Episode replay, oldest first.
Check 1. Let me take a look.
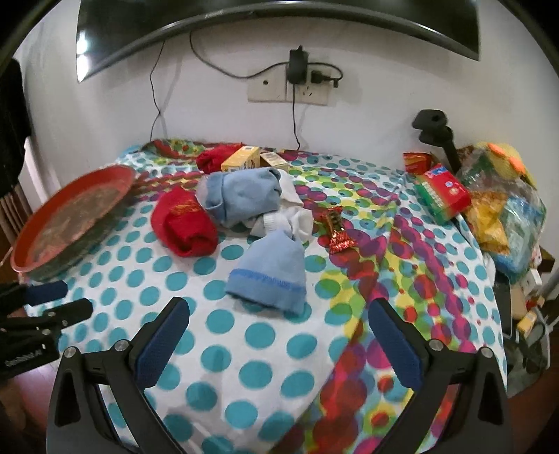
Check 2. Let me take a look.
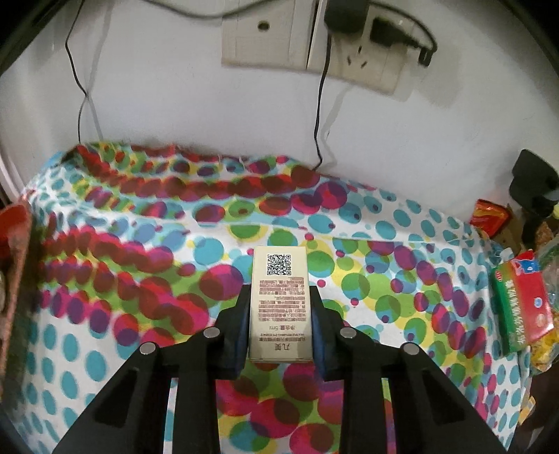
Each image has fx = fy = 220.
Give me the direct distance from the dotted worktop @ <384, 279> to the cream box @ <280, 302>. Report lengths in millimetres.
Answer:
113 millimeters
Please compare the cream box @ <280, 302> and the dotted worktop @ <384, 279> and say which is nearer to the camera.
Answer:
the cream box
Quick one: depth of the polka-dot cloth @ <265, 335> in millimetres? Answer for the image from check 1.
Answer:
160 millimeters
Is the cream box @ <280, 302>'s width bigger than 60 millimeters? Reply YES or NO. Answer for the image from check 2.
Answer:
NO
